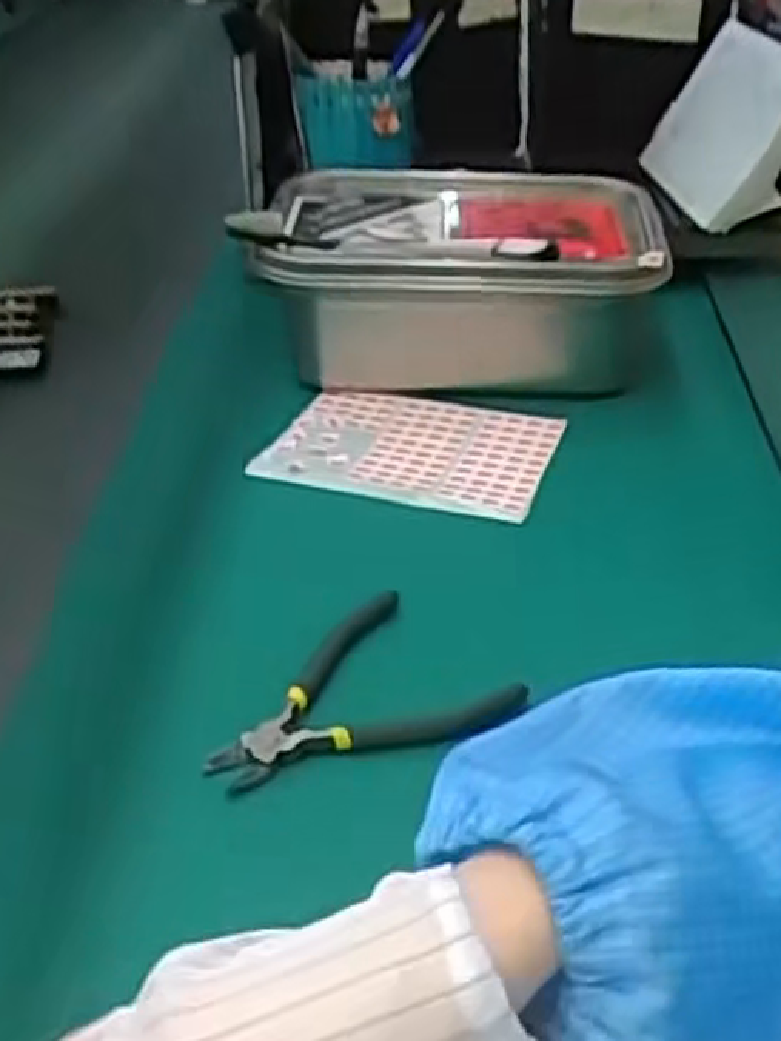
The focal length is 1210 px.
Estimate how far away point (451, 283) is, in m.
0.707
